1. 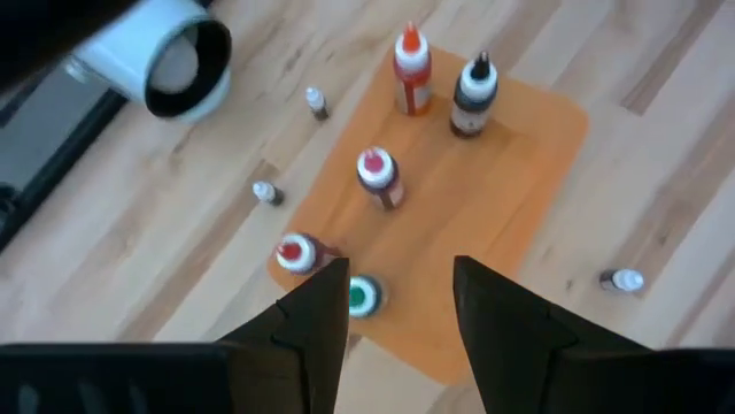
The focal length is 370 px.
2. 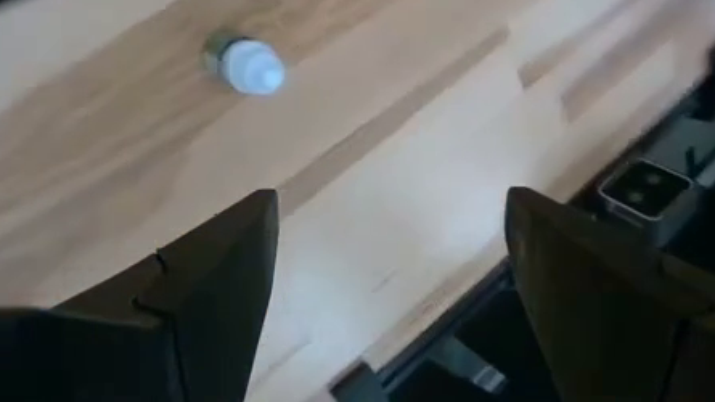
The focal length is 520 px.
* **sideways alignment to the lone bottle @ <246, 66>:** Left by 0.04 m.
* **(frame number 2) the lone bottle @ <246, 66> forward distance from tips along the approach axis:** 0.07 m.
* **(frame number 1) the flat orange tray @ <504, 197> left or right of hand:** Right.
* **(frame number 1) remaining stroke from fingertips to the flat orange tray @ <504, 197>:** 0.26 m.
